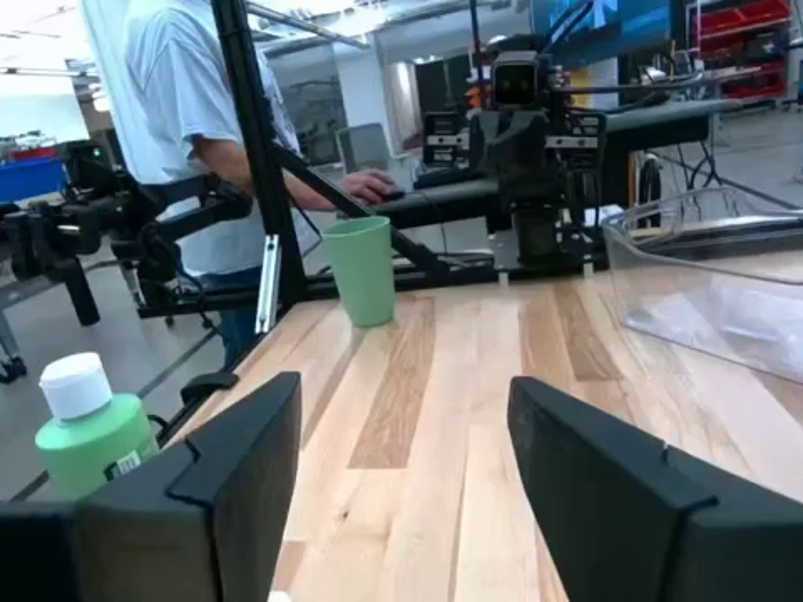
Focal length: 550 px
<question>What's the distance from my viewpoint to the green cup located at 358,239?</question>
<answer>The camera is 63.4 cm from the green cup located at 358,239.</answer>
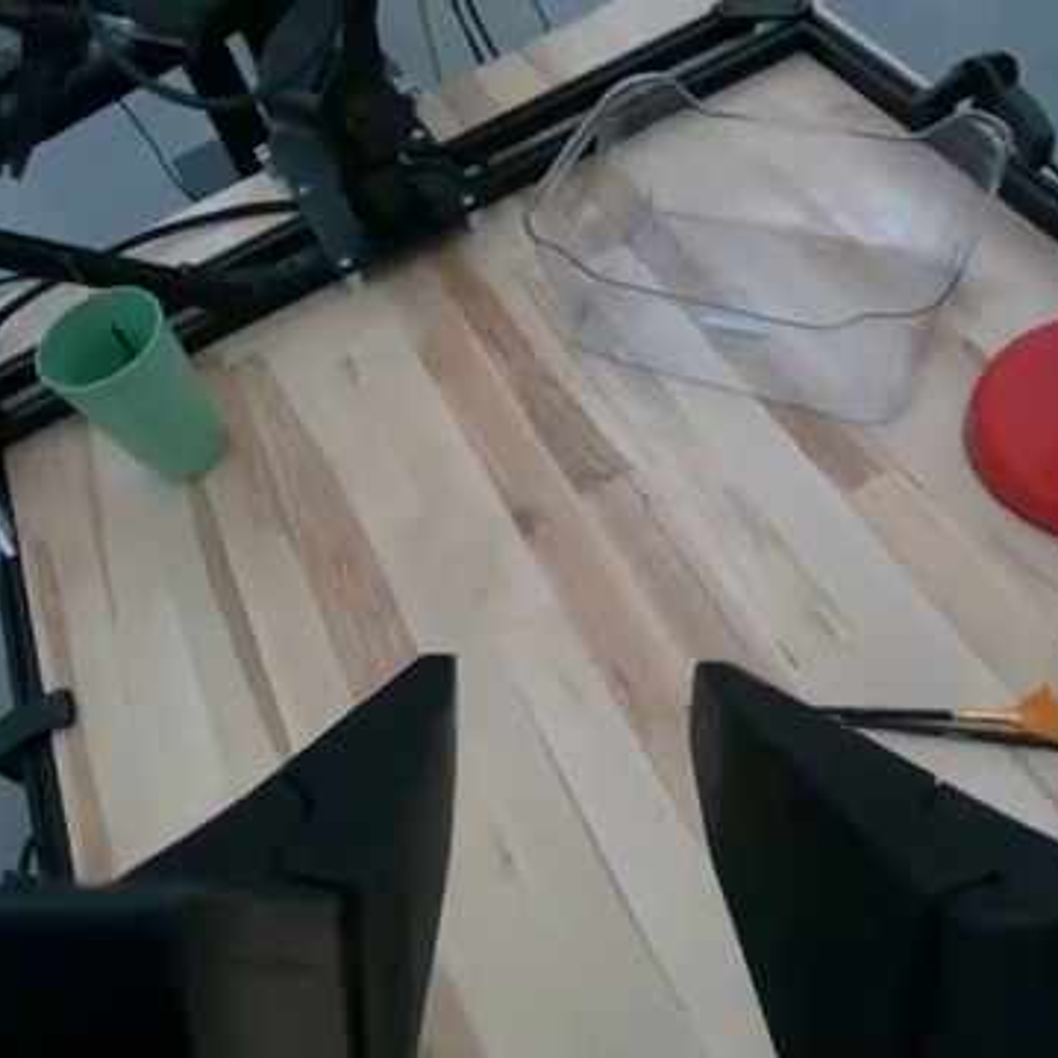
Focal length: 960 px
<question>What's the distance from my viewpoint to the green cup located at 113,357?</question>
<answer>The camera is 64.2 cm from the green cup located at 113,357.</answer>
